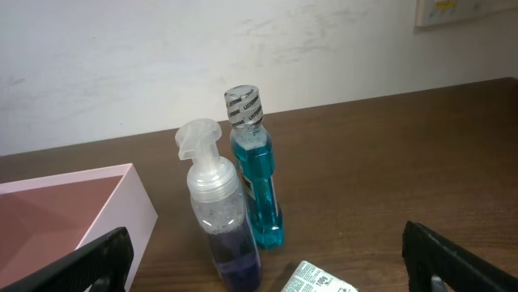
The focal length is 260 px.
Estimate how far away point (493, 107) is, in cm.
48.6
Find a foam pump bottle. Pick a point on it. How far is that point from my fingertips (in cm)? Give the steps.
Where the fingertips would meet: pixel (256, 242), depth ≈ 9.5 cm
Foam pump bottle: pixel (213, 179), depth ≈ 20.6 cm
Forward = object depth - fingertip depth = 20.6 - 9.5 = 11.1 cm
Right of the fingertips ≈ -3.4 cm
Down from the fingertips ≈ -0.8 cm
Distance = √(forward² + right² + down²) = √(11.1² + (-3.4)² + (-0.8)²) = 11.6 cm
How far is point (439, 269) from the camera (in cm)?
6.9
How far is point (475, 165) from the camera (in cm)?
35.8
